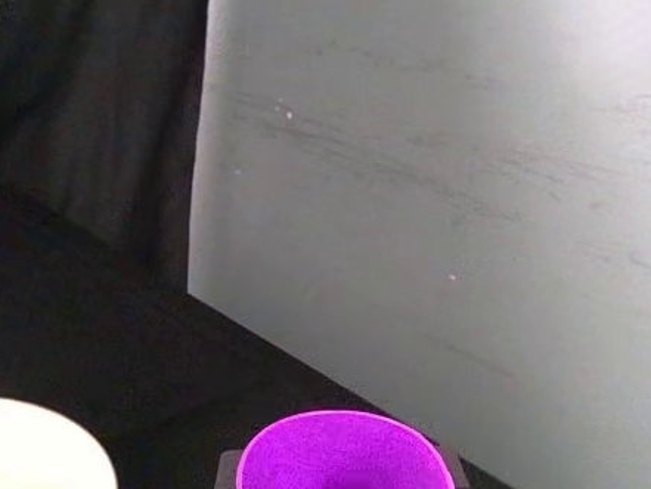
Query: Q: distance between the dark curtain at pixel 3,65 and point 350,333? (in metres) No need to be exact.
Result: about 0.63 m
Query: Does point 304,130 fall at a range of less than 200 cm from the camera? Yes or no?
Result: yes
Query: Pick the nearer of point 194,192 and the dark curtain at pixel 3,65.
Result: the dark curtain at pixel 3,65
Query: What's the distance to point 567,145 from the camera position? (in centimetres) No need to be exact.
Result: about 66 cm
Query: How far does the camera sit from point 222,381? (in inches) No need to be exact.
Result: about 18 in
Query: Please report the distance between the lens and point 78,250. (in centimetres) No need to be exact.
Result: about 65 cm
